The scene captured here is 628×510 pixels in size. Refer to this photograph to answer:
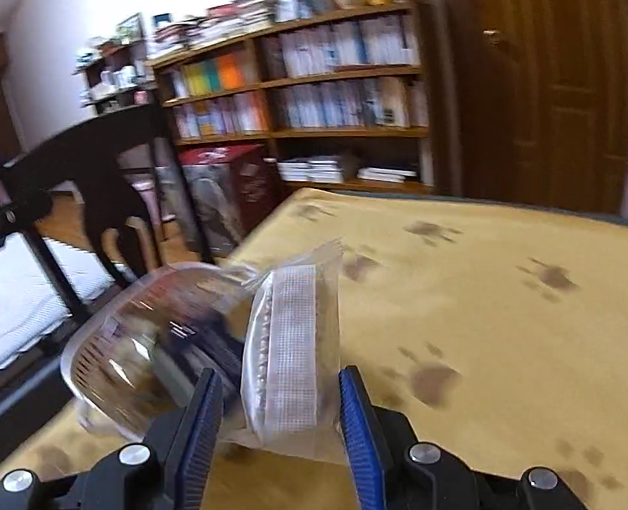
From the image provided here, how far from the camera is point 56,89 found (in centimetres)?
325.2

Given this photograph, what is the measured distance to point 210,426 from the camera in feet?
0.311

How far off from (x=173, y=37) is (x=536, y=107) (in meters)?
1.846

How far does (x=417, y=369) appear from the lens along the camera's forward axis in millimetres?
308

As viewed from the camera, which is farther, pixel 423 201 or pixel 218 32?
pixel 218 32

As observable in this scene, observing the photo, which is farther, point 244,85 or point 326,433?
point 244,85

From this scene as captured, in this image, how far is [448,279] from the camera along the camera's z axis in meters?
0.394

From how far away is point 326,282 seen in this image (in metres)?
0.141

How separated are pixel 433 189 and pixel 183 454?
1679mm

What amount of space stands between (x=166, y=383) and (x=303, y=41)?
1.759 m

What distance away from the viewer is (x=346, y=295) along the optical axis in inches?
15.63

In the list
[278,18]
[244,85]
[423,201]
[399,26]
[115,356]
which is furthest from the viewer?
[244,85]

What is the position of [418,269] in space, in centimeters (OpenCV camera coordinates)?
(11.1, 1.5, 41.4)

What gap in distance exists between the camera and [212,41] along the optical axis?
178.3 cm

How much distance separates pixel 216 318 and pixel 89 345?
119mm

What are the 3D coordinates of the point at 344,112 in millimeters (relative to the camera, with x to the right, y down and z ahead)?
(145, -639, 1709)

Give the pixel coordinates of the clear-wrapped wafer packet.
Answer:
[290,362]

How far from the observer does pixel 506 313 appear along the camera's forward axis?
1.112 feet
